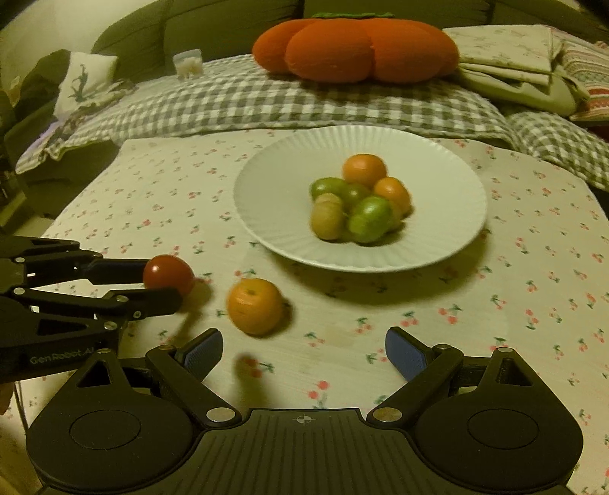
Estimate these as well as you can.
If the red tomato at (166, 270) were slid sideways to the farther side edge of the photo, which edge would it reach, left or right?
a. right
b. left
a

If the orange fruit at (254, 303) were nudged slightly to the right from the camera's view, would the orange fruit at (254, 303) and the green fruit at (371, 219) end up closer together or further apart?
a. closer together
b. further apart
a

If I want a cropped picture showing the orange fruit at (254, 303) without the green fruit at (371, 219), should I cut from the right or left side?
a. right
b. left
a

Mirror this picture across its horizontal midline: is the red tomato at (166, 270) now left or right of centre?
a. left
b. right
a

